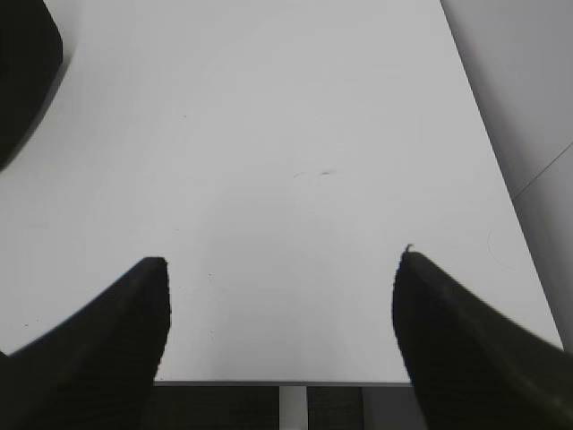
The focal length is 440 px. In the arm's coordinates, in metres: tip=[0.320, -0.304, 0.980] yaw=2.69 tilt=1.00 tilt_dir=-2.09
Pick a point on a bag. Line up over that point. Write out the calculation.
Bag: at (22, 73)
Where the gripper would land: (245, 399)
Error right in the image ≈ -0.179 m
Error up in the image ≈ 0.223 m
Image right, in the arm's axes = (cos(yaw), sin(yaw)) = (cos(2.69), sin(2.69)) = (-0.900, 0.436)
Image up, in the arm's axes = (-sin(yaw), cos(yaw)) = (-0.436, -0.900)
Move = error right * image right + error up * image up = -0.179 * (-0.900, 0.436) + 0.223 * (-0.436, -0.900) = (0.064, -0.279) m
Target = tip + move = (0.320, -0.304) + (0.064, -0.279) = (0.384, -0.583) m
Length of the move = sqrt(0.064^2 + (-0.279)^2) = 0.286 m
Already lined up (within 0.02 m)? 0.286 >= 0.02, so no
